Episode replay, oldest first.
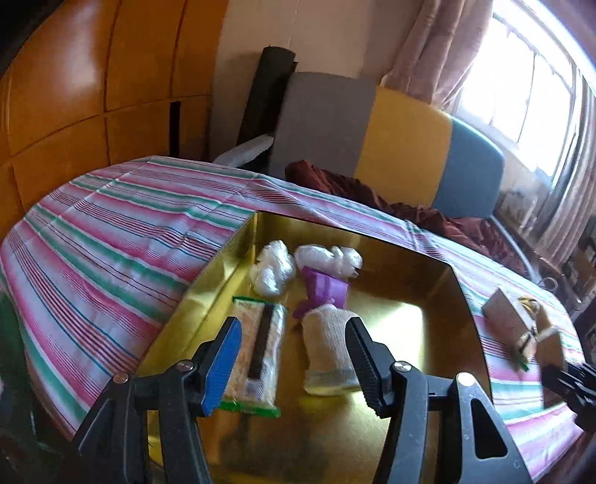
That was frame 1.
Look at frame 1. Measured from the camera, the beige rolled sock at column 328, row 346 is 16.0 cm away.
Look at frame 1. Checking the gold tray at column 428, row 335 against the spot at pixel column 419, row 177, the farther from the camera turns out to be the spot at pixel column 419, row 177.
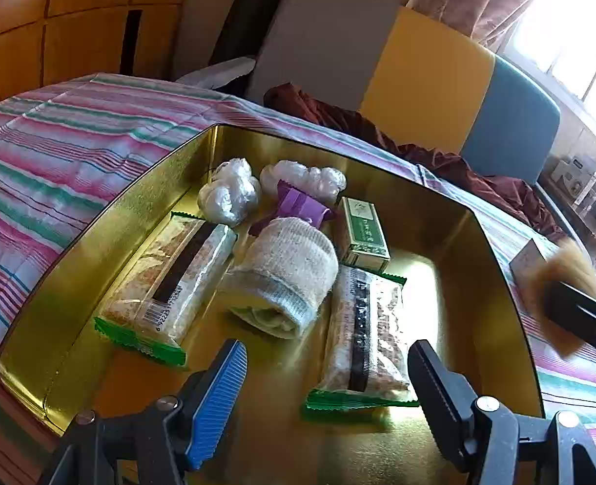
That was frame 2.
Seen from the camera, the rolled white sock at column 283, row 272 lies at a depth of 15.5 cm.
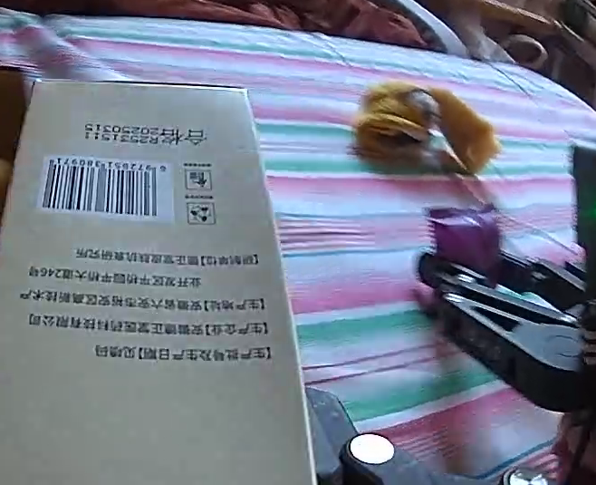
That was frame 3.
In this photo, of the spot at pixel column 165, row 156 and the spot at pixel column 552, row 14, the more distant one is the spot at pixel column 552, row 14.
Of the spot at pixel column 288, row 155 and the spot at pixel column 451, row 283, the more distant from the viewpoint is the spot at pixel column 288, row 155.
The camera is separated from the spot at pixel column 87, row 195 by 9.2 cm.
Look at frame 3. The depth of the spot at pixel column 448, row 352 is 29.3 cm.
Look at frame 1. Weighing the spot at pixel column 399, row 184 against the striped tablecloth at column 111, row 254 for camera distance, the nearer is the striped tablecloth at column 111, row 254.
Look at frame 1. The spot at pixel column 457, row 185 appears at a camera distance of 79.6 cm.
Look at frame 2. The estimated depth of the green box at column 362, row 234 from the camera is 22.4 cm.
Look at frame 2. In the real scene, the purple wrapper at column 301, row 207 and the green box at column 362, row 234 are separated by 5.1 cm, point to point.
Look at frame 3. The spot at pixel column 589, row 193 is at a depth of 19.6 cm.
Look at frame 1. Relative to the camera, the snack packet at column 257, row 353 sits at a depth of 16.4 cm.
